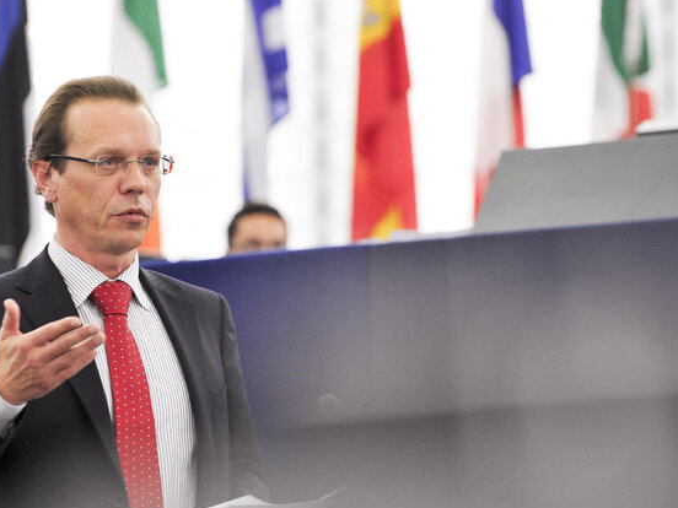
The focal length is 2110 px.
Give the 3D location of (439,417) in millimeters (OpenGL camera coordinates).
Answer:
(181, -297, -3831)

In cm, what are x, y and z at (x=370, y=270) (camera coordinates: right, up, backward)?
(6, -3, -412)

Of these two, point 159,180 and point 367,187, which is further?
point 367,187

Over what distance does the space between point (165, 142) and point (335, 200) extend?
1282 mm

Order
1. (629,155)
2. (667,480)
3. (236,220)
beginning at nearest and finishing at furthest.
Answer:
(667,480) → (629,155) → (236,220)

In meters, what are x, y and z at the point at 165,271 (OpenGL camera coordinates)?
(-0.40, -0.04, -4.85)

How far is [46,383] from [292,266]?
1595mm

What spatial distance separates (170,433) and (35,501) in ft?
1.08

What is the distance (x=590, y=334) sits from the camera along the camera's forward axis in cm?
362

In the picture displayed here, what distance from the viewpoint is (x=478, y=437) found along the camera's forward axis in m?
3.70

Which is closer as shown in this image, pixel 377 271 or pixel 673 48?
pixel 377 271

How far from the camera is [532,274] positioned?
3.69 m

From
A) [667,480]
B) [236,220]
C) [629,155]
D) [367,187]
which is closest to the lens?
[667,480]

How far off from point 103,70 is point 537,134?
9.81 ft

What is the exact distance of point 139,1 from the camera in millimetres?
13036

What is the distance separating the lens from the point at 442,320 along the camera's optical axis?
12.6ft

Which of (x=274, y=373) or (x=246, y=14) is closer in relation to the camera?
(x=274, y=373)

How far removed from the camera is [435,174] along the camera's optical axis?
45.4ft

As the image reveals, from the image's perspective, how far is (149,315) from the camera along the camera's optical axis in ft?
12.5

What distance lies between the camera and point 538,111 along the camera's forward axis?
13.7m

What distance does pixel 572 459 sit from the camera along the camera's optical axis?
3583mm

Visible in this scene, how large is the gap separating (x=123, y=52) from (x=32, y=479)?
981cm

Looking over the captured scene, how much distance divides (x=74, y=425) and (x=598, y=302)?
0.92 meters
